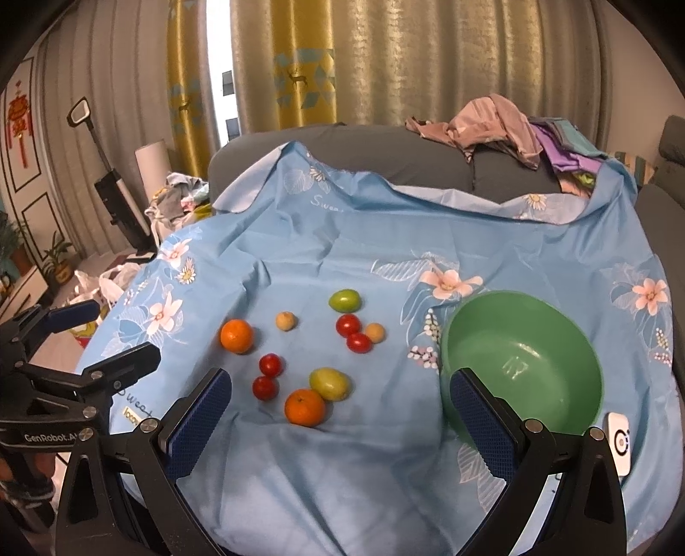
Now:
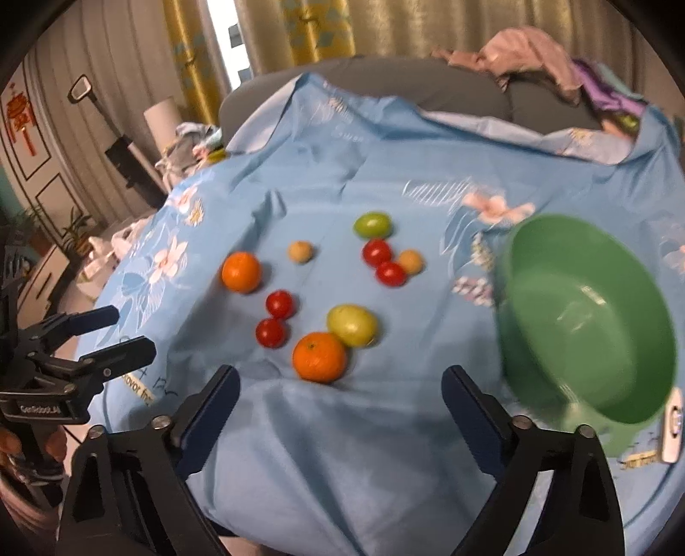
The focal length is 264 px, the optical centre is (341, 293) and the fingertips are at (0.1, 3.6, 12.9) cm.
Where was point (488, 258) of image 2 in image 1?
[436, 330]
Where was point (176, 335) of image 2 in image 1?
[182, 389]
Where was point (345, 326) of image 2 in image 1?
[324, 384]
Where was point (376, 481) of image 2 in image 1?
[355, 500]
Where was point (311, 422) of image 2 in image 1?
[301, 455]
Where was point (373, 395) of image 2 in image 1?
[347, 435]
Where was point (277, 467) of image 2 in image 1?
[275, 491]
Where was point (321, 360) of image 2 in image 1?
[307, 410]
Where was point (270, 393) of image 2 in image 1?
[266, 433]
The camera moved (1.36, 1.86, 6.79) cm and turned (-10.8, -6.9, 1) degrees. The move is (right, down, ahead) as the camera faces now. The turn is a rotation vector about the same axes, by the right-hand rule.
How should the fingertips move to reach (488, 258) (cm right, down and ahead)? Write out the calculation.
Match in image 1: (436, 330)
Lens distortion: too large to triangulate
Depth: about 22.3 cm
Right of the camera: about 14.1 cm
Down from the camera: about -3.4 cm
Offset = (right, down, depth) - fingertips = (14.1, -3.4, 22.3) - (0.1, 3.6, 12.9) = (14.0, -7.0, 9.4) cm
Between the fingers? no
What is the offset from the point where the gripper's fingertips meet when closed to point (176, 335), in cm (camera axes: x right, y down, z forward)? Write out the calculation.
Match in image 1: (182, 389)
Lens distortion: too large to triangulate
Depth: about 22.0 cm
Right of the camera: about -16.1 cm
Down from the camera: about 4.1 cm
Offset = (right, down, depth) - fingertips = (-16.1, 4.1, 22.0) - (0.1, 3.6, 12.9) = (-16.2, 0.5, 9.1) cm
Between the fingers? no
